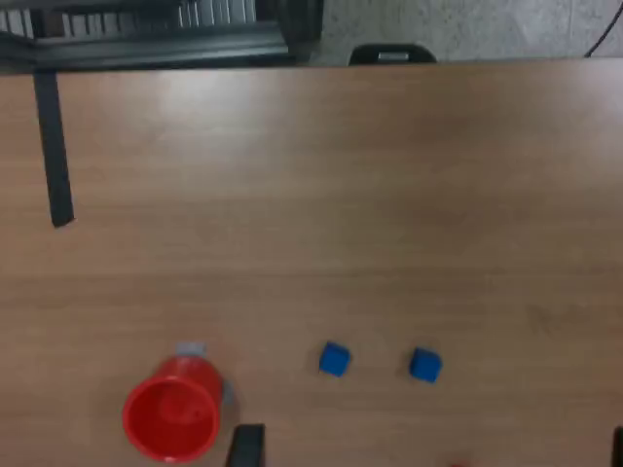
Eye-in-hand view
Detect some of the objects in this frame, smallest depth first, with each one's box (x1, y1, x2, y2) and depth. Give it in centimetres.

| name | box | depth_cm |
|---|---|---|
| black tape strip | [34, 72, 74, 228] | 60.2 |
| blue cube | [319, 342, 350, 377] | 62.8 |
| blue cube | [410, 348, 443, 383] | 62.9 |
| red cup | [123, 356, 223, 462] | 66.4 |
| black plastic object | [349, 44, 437, 66] | 90.6 |

